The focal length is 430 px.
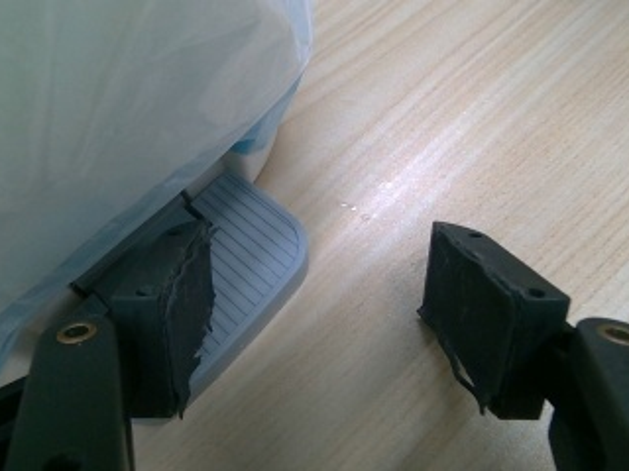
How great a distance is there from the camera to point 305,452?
99mm

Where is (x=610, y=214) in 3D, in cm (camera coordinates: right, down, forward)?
(7.8, -0.5, 11.8)

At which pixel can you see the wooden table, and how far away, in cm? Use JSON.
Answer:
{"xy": [476, 126], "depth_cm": 14.0}

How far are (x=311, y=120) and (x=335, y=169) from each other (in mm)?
25

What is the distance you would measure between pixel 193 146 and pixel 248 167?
43 mm

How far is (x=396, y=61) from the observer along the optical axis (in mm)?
162

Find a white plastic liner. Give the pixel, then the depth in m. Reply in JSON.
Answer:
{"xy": [65, 118], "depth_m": 0.066}

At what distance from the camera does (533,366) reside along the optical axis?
0.069m

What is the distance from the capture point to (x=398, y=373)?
105 mm

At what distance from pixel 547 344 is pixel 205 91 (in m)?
0.074

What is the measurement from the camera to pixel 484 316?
7.5 centimetres

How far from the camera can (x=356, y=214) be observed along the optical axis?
0.130 metres

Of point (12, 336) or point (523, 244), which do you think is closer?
point (12, 336)

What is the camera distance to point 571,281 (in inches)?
4.34

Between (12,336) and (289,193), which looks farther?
(289,193)

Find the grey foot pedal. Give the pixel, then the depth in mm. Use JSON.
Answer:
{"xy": [256, 256], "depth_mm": 117}

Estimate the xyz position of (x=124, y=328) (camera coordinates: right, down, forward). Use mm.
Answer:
(-31, 15, 67)

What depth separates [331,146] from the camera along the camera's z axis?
0.479 feet

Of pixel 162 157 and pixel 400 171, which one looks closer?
pixel 162 157

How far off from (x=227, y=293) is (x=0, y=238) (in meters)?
0.056
